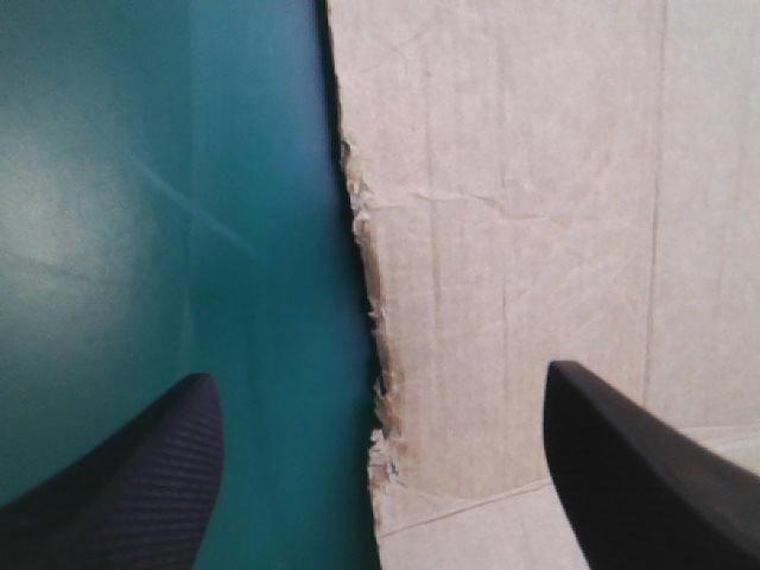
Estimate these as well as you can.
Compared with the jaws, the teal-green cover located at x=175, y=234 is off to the left.
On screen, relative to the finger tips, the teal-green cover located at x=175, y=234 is higher.
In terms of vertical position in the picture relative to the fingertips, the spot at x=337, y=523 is further down.
